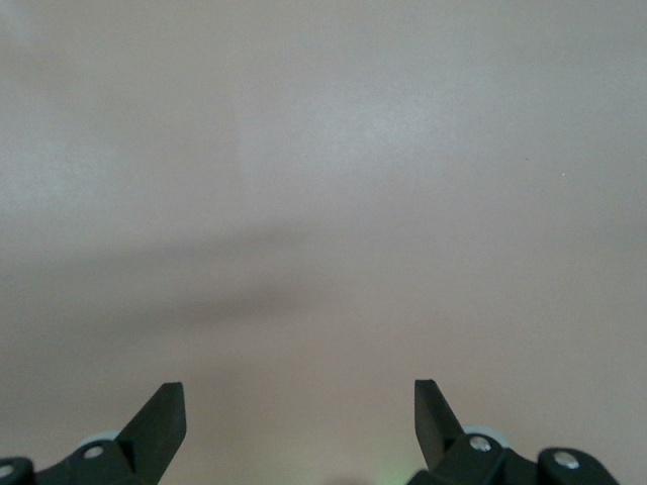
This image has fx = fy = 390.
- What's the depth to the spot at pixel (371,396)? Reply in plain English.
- That's 67.0 centimeters.
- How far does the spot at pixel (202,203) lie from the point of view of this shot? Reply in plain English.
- It's about 60.7 centimeters away.
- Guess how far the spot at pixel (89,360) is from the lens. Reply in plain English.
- The camera is 65.0 centimeters from the spot at pixel (89,360).
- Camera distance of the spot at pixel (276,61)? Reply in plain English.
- Around 56.8 centimeters.
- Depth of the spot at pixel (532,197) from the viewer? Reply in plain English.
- 61.2 centimeters from the camera.
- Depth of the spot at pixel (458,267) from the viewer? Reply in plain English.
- Somewhere near 63.1 centimeters.
